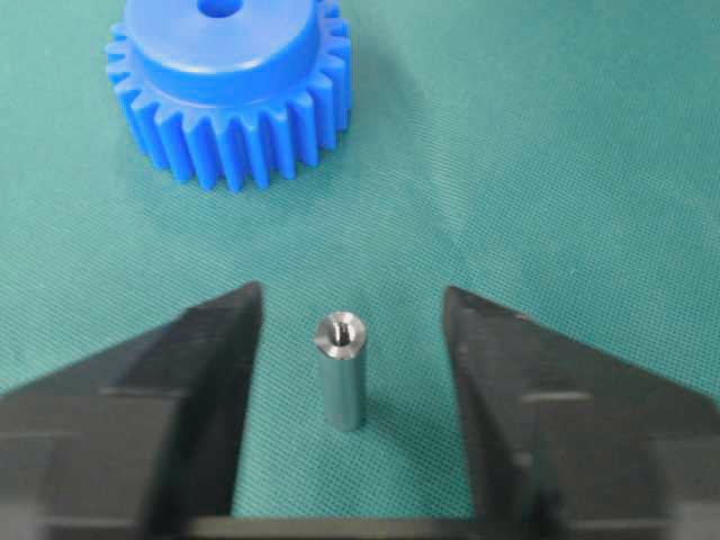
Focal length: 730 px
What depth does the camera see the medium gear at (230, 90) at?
21.6 centimetres.
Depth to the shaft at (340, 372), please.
16.5 centimetres.
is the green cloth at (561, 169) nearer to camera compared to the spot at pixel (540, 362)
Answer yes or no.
No.
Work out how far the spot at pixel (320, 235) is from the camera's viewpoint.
23.4 centimetres.
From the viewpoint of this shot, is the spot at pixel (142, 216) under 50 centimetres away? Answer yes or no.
Yes.
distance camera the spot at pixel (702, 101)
26.2 centimetres.
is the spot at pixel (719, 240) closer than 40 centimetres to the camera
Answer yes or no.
Yes.
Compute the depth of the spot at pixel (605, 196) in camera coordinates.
24.0 centimetres.
